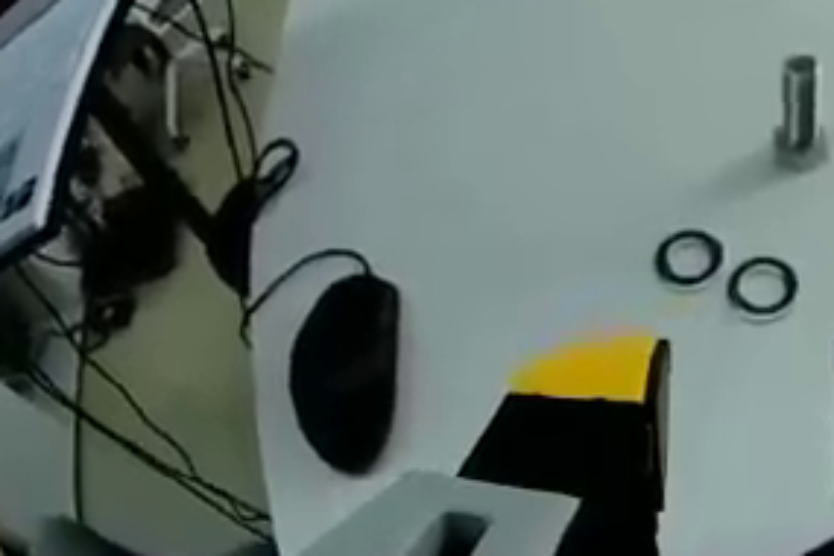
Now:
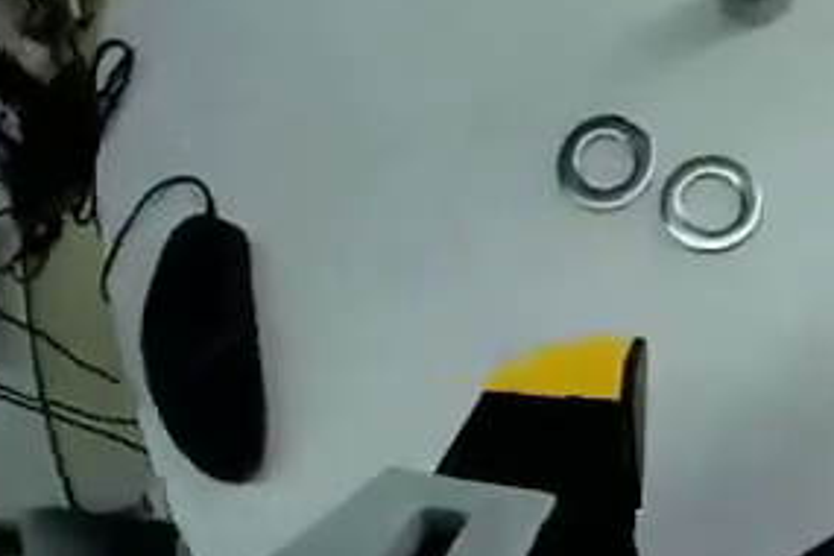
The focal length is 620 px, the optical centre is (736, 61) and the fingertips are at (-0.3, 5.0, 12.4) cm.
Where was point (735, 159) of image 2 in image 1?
[784, 260]
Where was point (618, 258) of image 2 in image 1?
[696, 325]
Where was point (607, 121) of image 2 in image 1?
[690, 234]
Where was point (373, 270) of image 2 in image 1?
[502, 324]
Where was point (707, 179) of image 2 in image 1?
[762, 273]
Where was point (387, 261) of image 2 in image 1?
[514, 319]
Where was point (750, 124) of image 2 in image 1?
[798, 238]
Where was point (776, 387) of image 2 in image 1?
[806, 419]
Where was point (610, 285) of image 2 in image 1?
[688, 343]
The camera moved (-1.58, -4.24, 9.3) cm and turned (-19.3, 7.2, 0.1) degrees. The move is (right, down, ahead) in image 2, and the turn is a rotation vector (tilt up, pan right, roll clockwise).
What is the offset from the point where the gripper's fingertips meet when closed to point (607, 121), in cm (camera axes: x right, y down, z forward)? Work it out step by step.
Same point in image 1: (690, 234)
Lens distortion: small
Corrected for the turn = (690, 234) rotated by (19.3, -7.2, -0.1) degrees = (613, 22)
Parallax in y = 22 - 121 = -99 px
Pixels from centre = 22 - 61 = -39 px
Depth = (focal length * move down - pixels from centre * move ahead) / parallax = (620 * (-4.24) - (-39) * 9.3) / (-99) = (-2628.8 - (-362.7)) / (-99) = -2266.1 / (-99) = 22.9 cm
Right of the camera = (x - centre x) * depth / focal length = (607 - 736) * 22.9 / 620 = -4.8 cm
Down from the camera = (y - centre y) * depth / focal length = (121 - 61) * 22.9 / 620 = 2.2 cm
From the fingertips = (right, down, depth) - fingertips = (-4.8, 2.2, 22.9) - (-0.3, 5.0, 12.4) = (-4.5, -2.8, 10.5) cm
Would closing now pinch that exact spot? no
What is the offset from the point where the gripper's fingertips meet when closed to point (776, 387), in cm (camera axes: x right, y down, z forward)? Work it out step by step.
Same point in image 1: (806, 419)
Lens distortion: too large to triangulate
Depth by eye ~ 19.2 cm
Right of the camera ~ 1.4 cm
Down from the camera ~ 11.2 cm
From the fingertips = (right, down, depth) - fingertips = (1.4, 11.2, 19.2) - (-0.3, 5.0, 12.4) = (1.7, 6.2, 6.8) cm
Would closing now pinch that exact spot? no
